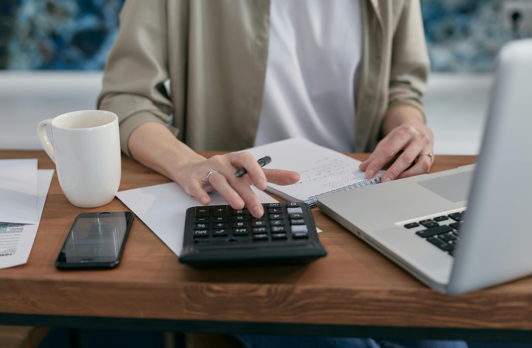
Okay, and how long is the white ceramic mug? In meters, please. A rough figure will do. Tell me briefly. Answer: Around 0.11 m, longest side.
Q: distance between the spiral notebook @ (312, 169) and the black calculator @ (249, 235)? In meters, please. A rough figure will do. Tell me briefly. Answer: Approximately 0.25 m.
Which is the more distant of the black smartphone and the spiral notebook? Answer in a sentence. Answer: The spiral notebook, it's more distant.
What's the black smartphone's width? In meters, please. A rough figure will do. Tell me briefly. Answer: 0.06 m, roughly.
